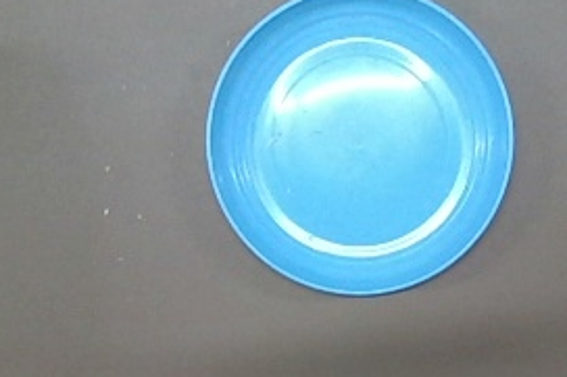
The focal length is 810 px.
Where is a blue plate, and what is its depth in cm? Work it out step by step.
Pixel: (359, 140)
Endpoints: (207, 140), (511, 140)
Size in pixels = 511 - 207 = 304 px
Physical size ≈ 19.9 cm
Depth = focal length · physical size / size in pixels = 810 · 19.9 / 304 = 53.0 cm
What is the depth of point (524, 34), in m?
0.54
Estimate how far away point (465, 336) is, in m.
0.57
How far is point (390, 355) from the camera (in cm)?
57.1
